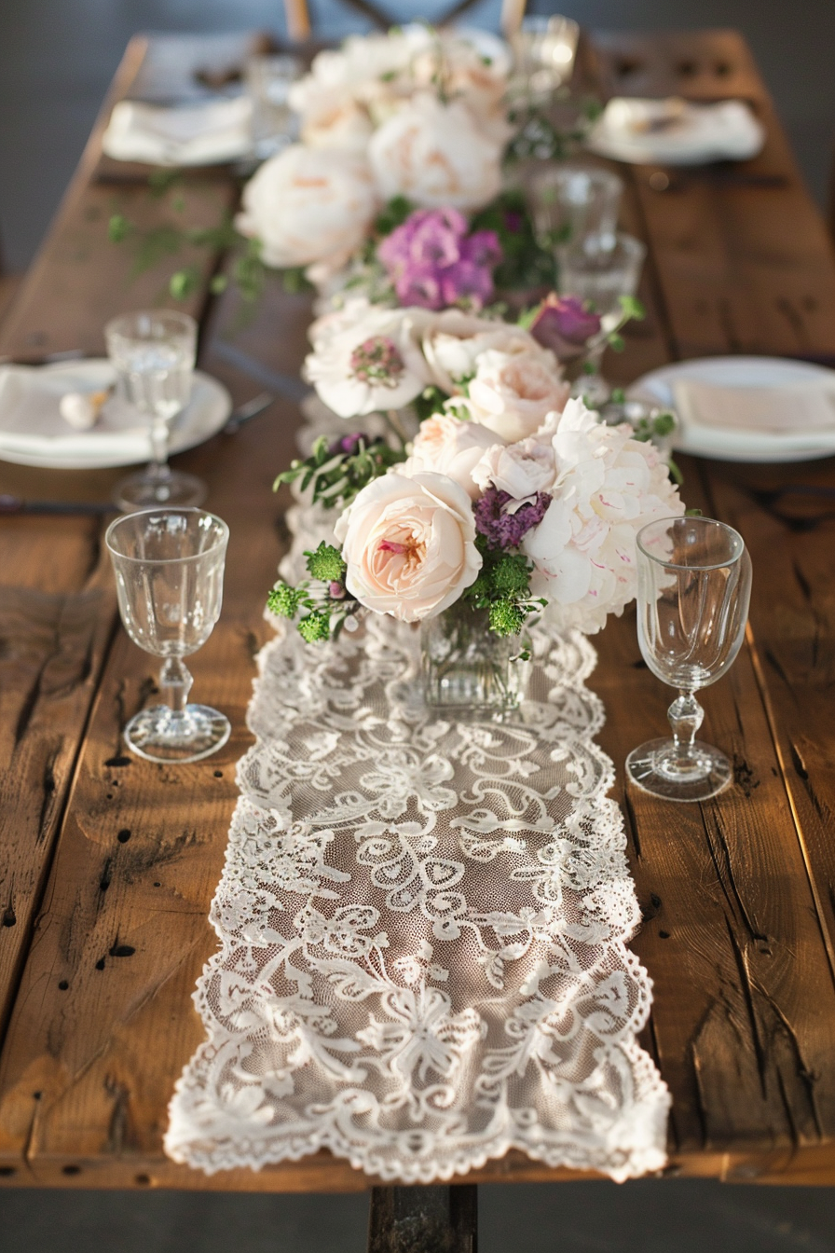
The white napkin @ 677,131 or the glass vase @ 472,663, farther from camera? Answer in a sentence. The white napkin is deeper.
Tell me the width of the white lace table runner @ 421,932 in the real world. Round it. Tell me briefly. The white lace table runner @ 421,932: about 0.3 meters.
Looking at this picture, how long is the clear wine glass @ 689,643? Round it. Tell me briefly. Looks like 0.2 meters.
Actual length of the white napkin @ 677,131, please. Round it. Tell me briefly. 0.2 meters or so.
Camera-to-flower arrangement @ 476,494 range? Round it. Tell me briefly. Somewhere near 1.3 meters.
